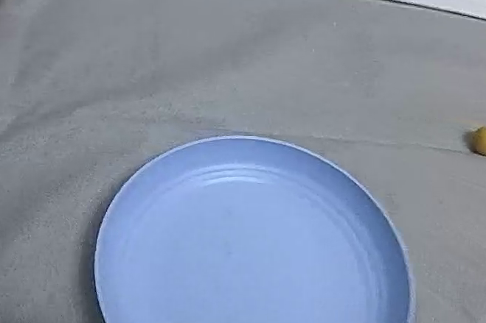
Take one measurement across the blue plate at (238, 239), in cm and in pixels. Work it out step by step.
Real size: about 20.2 cm
Edges: (103, 221), (413, 288)
Size in the image = sqrt((413 - 103)^2 + (288 - 221)^2) = 317 px
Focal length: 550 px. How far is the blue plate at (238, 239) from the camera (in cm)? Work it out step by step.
Distance = focal length * real size / size in the image = 550 * 20.2 / 317 = 35.0 cm
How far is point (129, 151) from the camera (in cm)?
38.5
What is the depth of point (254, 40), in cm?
47.1
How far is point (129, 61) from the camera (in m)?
0.440
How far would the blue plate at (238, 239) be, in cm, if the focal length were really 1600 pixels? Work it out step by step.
Distance = focal length * real size / size in the image = 1600 * 20.2 / 317 = 102.0 cm
